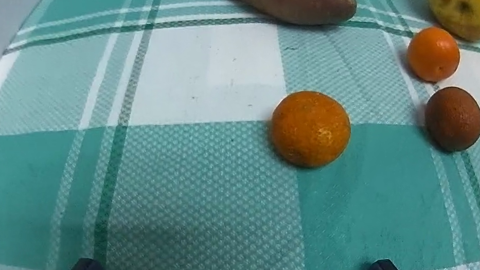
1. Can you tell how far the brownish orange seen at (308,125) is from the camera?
11.6 centimetres
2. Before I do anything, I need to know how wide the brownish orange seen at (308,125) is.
3.2 centimetres
